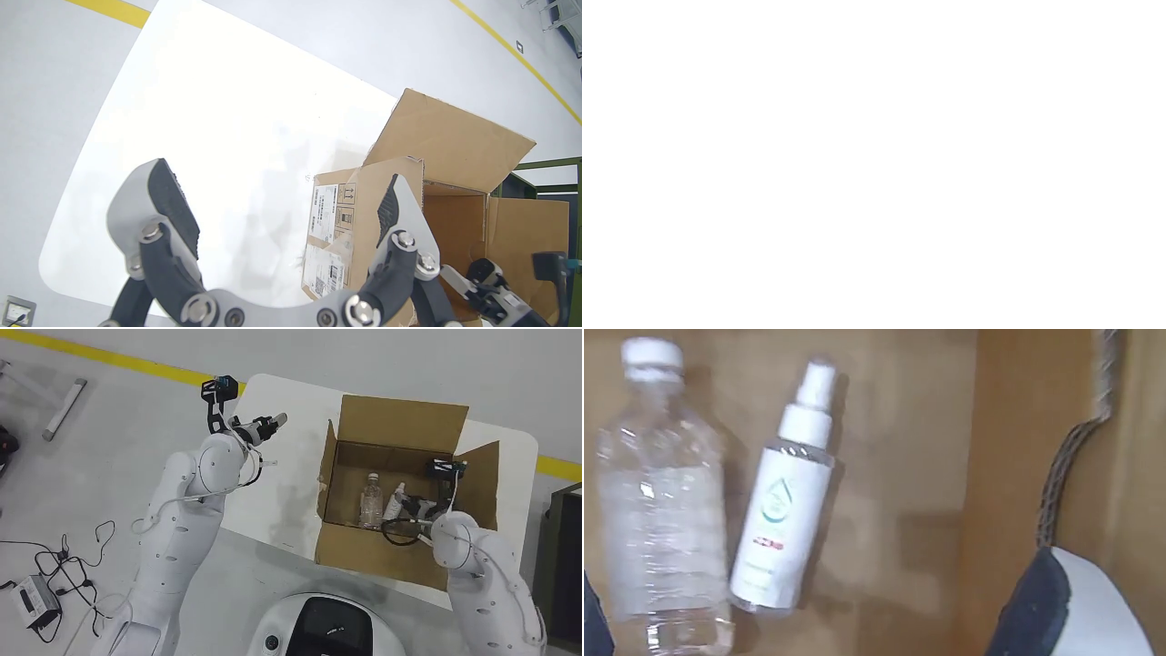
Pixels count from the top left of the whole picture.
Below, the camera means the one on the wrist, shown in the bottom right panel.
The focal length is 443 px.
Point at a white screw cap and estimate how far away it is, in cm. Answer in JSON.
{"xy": [651, 354], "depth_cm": 21.6}
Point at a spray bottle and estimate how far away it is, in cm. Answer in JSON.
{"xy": [783, 501], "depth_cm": 21.5}
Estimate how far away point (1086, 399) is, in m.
0.11
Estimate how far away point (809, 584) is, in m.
0.28
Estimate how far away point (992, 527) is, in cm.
19.0
